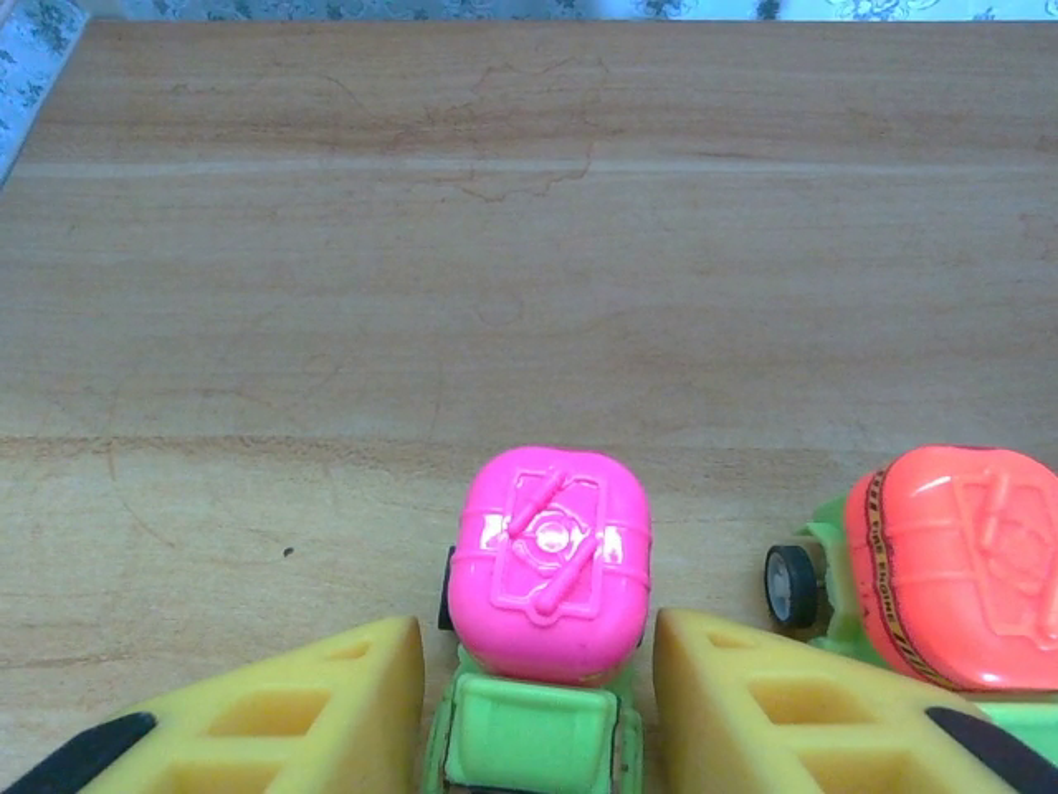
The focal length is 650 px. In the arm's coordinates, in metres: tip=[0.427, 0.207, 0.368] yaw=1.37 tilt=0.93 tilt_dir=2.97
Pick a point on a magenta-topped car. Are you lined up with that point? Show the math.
Magenta-topped car: pixel (551, 563)
Spot straight below the gripper: (538, 642)
Error right in the image ≈ 0.003 m
Error up in the image ≈ 0.005 m
Image right, in the arm's axes = (cos(yaw), sin(yaw)) = (cos(1.37), sin(1.37)) = (0.199, 0.980)
Image up, in the arm's axes = (-sin(yaw), cos(yaw)) = (-0.980, 0.199)
Move = error right × image right + error up × image up = 0.003 × (0.199, 0.980) + 0.005 × (-0.980, 0.199) = (-0.004, 0.004) m
New position = tip + move = (0.427, 0.207) + (-0.004, 0.004) = (0.423, 0.211) m
Length of the move = √((-0.004)² + 0.004²) = 0.006 m
Lined up (within 0.02 m)? 0.006 < 0.02, so yes
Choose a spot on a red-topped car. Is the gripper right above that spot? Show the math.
Red-topped car: pixel (959, 563)
Spot straight below the gripper: (538, 642)
Error right in the image ≈ 0.050 m
Error up in the image ≈ 0.005 m
Image right, in the arm's axes = (cos(yaw), sin(yaw)) = (cos(1.37), sin(1.37)) = (0.199, 0.980)
Image up, in the arm's axes = (-sin(yaw), cos(yaw)) = (-0.980, 0.199)
Move = error right × image right + error up × image up = 0.050 × (0.199, 0.980) + 0.005 × (-0.980, 0.199) = (0.005, 0.050) m
New position = tip + move = (0.427, 0.207) + (0.005, 0.050) = (0.432, 0.257) m
Length of the move = √(0.005² + 0.050²) = 0.050 m
Lined up (within 0.02 m)? 0.050 ≥ 0.02, so no
